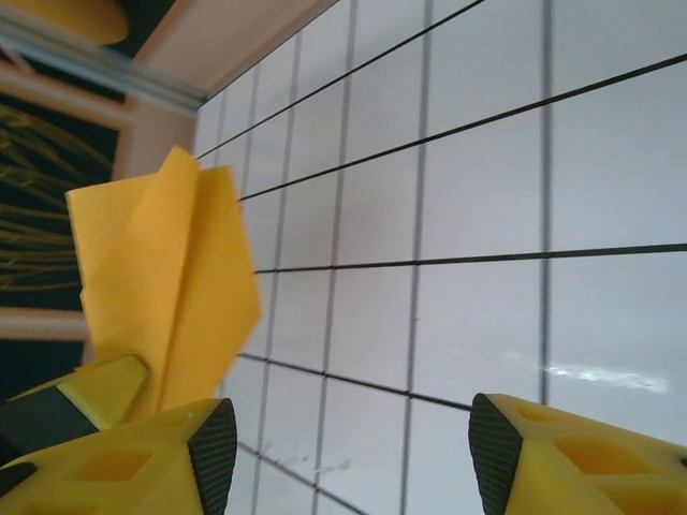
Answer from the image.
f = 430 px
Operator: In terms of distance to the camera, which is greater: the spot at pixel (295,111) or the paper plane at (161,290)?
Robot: spot at pixel (295,111)
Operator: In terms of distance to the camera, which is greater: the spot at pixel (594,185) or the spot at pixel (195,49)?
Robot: spot at pixel (195,49)
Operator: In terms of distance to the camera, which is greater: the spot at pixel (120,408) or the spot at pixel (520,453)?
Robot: spot at pixel (120,408)
